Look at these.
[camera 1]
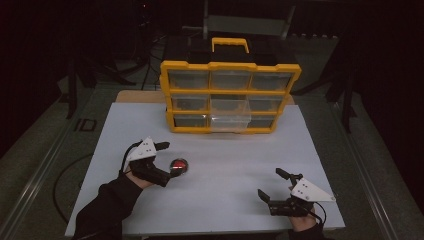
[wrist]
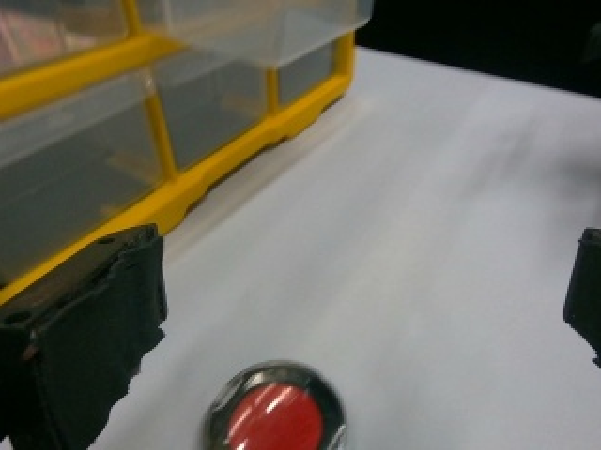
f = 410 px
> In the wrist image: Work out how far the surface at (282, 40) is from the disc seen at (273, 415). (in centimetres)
17.3
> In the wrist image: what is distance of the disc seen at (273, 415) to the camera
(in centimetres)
18.3
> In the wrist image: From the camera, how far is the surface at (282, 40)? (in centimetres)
19.4
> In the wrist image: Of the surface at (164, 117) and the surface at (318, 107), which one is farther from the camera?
surface at (318, 107)
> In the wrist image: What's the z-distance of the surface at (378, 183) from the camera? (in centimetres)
33.3
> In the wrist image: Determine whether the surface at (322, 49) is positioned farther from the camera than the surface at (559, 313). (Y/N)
Y
